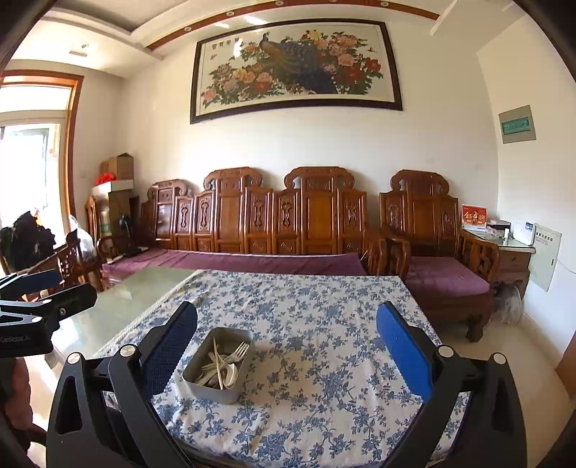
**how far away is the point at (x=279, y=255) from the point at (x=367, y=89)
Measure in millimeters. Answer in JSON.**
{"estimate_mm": 1486}

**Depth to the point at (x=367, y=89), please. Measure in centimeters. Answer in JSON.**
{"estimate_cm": 135.2}

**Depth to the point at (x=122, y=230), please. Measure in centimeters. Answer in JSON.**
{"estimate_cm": 166.2}

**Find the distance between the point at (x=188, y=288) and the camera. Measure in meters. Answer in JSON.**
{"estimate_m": 0.879}

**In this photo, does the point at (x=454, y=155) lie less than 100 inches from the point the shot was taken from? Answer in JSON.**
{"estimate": true}

